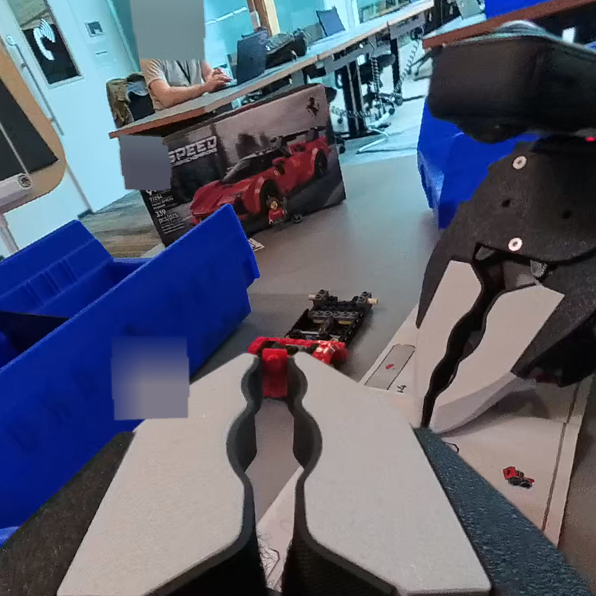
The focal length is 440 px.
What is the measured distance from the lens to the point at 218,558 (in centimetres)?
6.1

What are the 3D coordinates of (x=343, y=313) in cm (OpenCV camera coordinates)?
(3.6, 1.8, 36.9)

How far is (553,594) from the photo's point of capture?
57 mm

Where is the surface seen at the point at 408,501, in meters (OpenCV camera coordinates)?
(0.020, 0.037, 0.073)

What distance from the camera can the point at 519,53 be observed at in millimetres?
161

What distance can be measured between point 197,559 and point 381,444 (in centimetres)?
4.4

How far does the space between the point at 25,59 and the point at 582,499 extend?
5539mm

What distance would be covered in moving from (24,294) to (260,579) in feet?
1.228

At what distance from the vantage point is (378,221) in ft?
1.858

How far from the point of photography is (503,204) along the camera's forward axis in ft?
0.791

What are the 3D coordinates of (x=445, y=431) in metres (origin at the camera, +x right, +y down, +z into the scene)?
(0.080, 0.075, 0.235)

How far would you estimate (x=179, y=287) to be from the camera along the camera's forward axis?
1.090 ft

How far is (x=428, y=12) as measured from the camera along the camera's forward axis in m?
4.585

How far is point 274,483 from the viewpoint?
0.236 metres

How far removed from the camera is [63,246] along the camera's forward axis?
0.465 metres
